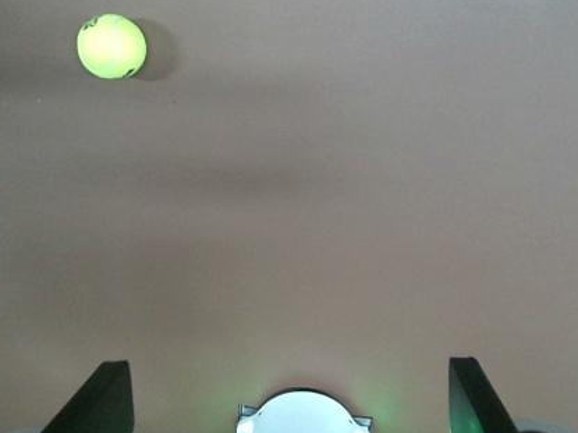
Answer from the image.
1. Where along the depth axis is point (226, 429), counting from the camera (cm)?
80.1 cm or so.
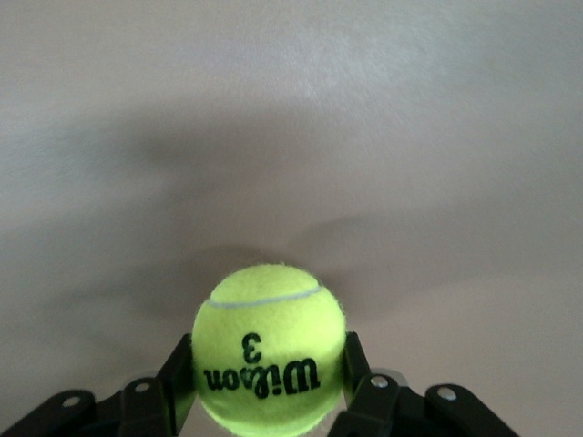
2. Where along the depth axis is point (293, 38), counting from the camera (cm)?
16.9 cm or so.
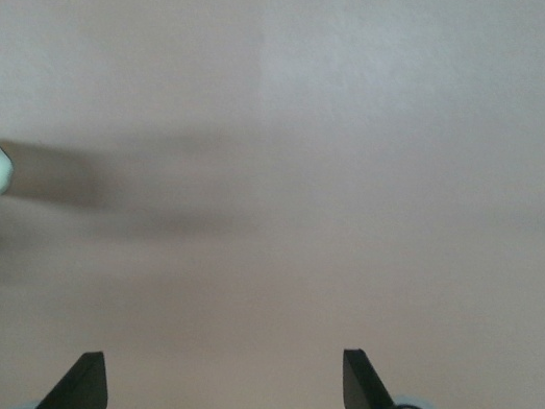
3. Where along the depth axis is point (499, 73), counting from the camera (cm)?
48.1 cm or so.
